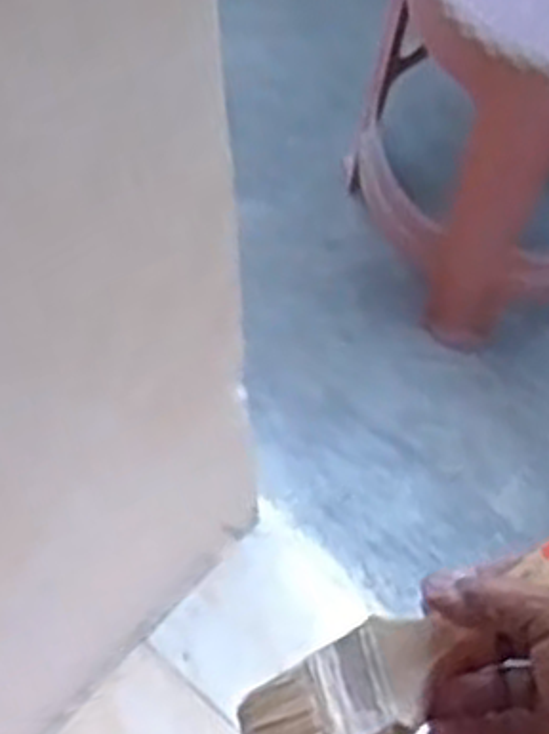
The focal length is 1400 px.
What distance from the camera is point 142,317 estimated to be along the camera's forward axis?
0.98m

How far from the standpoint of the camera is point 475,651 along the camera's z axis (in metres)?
0.59

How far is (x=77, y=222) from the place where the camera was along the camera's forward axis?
82.8cm

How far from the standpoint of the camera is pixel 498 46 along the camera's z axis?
127.7 cm

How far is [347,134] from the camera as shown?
1.79 m

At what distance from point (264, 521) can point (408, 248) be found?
35.2 cm

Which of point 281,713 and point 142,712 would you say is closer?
point 281,713

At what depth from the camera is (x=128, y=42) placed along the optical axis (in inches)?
29.02

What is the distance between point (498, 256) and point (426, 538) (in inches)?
12.72

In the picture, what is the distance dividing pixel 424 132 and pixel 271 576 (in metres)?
0.59

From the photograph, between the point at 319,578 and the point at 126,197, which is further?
the point at 319,578

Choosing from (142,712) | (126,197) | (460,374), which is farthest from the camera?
(460,374)

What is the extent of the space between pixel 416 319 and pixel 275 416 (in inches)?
8.05

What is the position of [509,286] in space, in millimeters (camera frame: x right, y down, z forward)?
(256, -87, 1518)

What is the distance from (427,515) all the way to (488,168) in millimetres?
408

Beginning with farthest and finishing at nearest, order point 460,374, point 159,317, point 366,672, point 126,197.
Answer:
point 460,374 → point 159,317 → point 126,197 → point 366,672

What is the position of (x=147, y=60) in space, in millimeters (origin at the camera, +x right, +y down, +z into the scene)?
(-68, -165, 763)

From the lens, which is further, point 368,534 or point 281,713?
point 368,534

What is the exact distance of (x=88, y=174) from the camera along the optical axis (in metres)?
0.80

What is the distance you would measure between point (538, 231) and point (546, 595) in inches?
45.21

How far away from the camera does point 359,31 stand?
1.88m

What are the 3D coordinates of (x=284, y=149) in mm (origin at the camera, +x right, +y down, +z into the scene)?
(14, -273, 1771)

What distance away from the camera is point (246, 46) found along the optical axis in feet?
6.28
